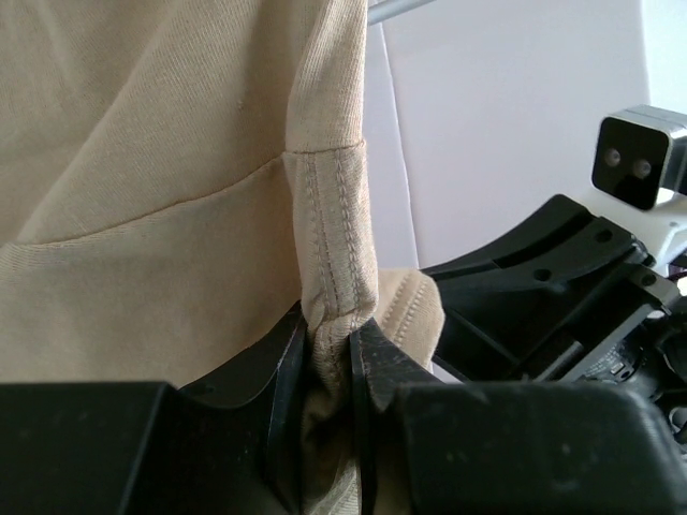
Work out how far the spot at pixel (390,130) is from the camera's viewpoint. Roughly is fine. 76cm
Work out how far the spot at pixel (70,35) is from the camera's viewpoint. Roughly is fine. 15cm
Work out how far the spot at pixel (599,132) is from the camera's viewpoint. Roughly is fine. 22cm
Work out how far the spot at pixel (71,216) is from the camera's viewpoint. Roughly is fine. 14cm
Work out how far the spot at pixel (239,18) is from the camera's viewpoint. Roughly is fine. 13cm
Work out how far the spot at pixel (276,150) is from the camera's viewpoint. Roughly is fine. 14cm
